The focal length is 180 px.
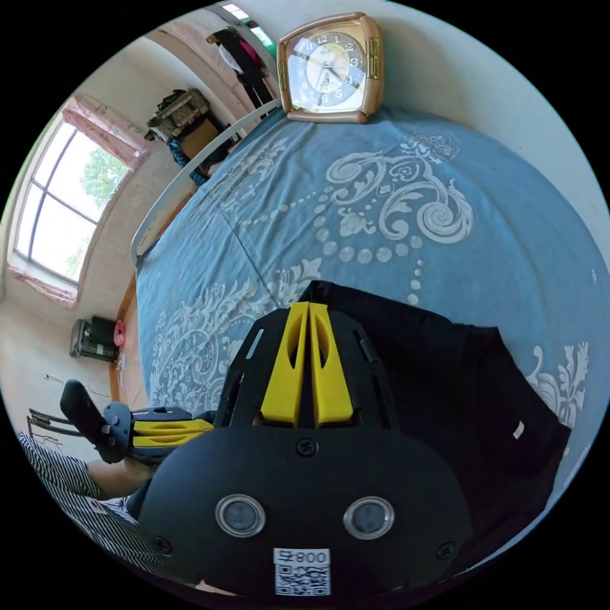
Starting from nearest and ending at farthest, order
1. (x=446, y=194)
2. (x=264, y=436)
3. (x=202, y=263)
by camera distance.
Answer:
(x=264, y=436) → (x=446, y=194) → (x=202, y=263)

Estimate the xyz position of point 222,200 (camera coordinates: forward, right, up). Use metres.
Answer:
(0.439, -0.252, 0.327)

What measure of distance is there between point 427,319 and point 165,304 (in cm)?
59.3

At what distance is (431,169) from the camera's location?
20.9cm

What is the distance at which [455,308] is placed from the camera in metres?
0.160

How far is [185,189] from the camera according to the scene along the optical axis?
7.060 feet

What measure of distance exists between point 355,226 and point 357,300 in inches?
4.73

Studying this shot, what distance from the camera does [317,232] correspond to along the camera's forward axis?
26.7 cm

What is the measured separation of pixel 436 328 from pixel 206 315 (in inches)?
14.64

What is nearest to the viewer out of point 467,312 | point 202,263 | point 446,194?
point 467,312

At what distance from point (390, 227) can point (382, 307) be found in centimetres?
12.1

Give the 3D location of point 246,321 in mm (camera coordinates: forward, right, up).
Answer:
(274, -97, -18)

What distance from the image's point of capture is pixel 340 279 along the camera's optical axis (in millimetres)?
229

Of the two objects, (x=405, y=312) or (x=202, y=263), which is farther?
(x=202, y=263)

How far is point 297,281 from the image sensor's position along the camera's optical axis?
255 millimetres

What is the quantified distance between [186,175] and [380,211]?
793mm

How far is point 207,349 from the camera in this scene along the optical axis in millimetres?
295

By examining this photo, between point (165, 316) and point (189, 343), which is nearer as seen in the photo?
point (189, 343)

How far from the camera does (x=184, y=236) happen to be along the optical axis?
1.590 feet

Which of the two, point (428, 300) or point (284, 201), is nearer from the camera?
point (428, 300)

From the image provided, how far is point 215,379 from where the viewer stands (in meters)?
0.268

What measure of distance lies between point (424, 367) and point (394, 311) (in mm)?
69

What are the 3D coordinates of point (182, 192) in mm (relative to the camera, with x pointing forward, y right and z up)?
(2161, -2094, 1958)
